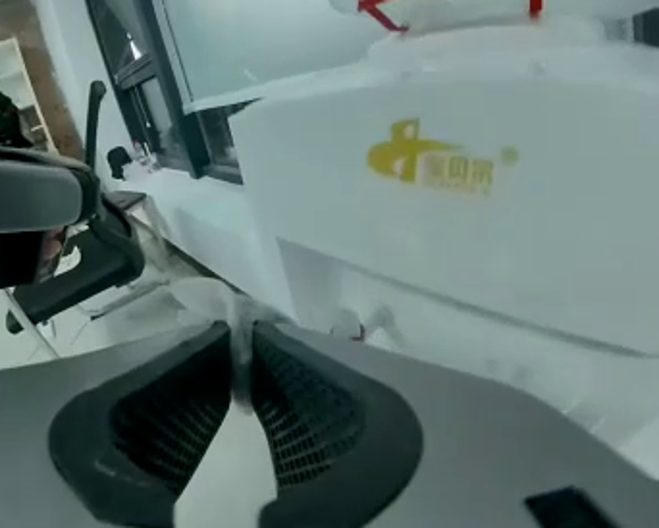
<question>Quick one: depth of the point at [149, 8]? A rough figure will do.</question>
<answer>84 centimeters</answer>
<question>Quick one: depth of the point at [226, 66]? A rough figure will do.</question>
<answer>94 centimeters</answer>
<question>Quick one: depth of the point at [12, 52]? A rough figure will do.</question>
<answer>107 centimeters</answer>
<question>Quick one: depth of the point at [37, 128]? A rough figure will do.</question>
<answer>157 centimeters</answer>
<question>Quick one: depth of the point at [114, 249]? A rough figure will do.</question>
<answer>75 centimeters</answer>
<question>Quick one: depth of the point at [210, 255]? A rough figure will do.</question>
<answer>120 centimeters</answer>
